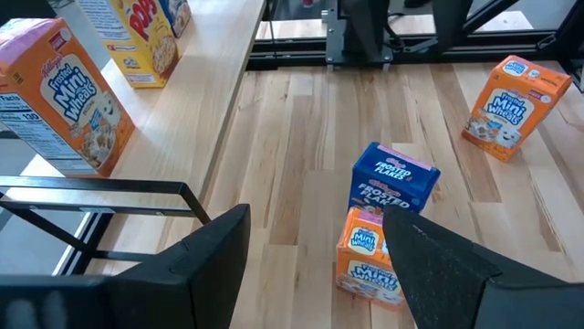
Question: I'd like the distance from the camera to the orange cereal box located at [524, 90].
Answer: Depth: 350 millimeters.

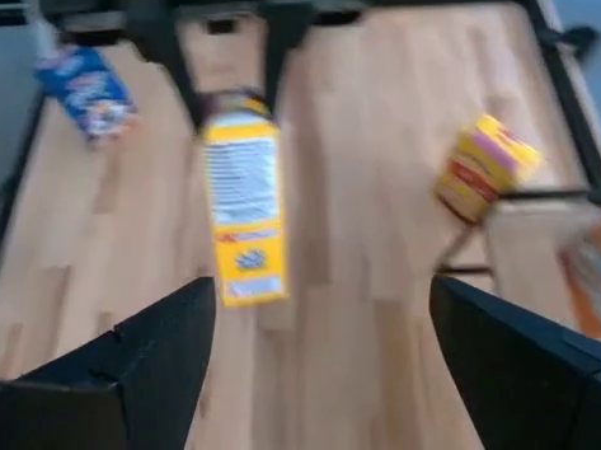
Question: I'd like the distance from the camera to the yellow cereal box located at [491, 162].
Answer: Depth: 395 millimeters.

